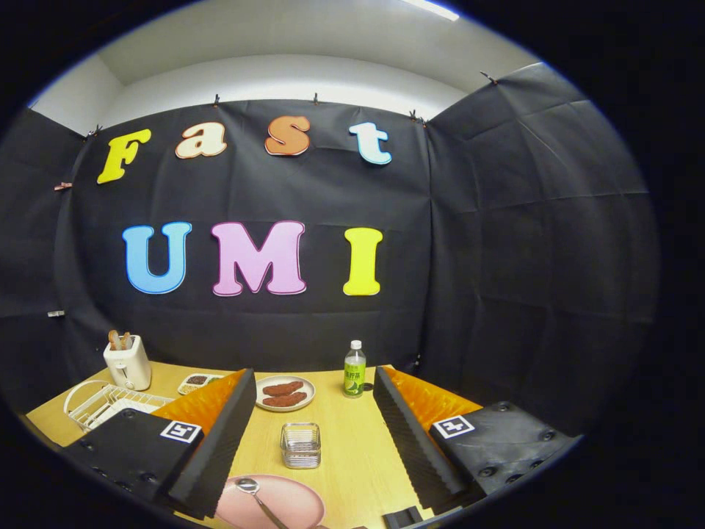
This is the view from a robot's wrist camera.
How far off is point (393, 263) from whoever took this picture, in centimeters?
97.9 cm.
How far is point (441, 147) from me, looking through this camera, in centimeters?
96.9 cm.
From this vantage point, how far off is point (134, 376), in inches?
16.0 in.
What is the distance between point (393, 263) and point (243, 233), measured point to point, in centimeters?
59.8 cm.
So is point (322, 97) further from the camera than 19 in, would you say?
Yes.
